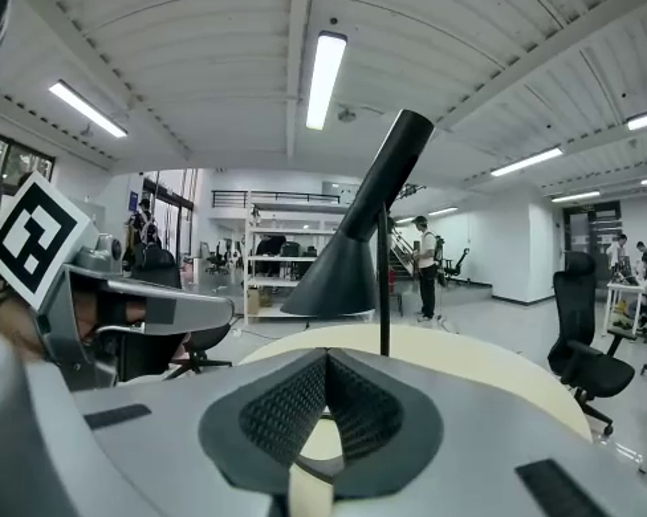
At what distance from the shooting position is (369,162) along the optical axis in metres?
3.636

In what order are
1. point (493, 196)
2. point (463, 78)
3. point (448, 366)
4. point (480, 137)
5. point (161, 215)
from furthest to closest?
point (161, 215)
point (493, 196)
point (480, 137)
point (463, 78)
point (448, 366)

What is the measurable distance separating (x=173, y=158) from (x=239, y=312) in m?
3.224

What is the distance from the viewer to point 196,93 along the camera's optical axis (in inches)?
67.48

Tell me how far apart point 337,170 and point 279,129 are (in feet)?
4.466

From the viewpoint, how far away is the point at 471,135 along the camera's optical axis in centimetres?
230.4

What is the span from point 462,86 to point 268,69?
2.056 m

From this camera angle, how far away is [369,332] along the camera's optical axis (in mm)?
970

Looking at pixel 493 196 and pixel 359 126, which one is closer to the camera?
pixel 359 126

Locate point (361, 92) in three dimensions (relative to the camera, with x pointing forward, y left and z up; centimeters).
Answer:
(183.9, -42.0, 187.1)

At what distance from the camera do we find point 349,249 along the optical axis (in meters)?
0.262

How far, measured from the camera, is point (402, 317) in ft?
11.140

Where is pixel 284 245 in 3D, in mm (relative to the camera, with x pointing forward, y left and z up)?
(3202, 631, 199)

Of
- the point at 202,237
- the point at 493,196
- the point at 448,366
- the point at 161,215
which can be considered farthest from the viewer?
the point at 202,237

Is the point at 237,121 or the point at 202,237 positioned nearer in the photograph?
the point at 237,121

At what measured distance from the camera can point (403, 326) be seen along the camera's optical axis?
1017mm

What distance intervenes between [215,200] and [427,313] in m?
8.034

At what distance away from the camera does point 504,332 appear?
7.840 feet

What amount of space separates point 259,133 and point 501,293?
6223 millimetres

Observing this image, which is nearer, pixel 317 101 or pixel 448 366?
pixel 448 366

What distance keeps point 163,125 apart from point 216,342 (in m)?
3.155

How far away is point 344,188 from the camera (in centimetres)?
777.7

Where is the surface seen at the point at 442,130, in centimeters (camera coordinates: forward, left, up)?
(208.4, -153.0, 163.9)
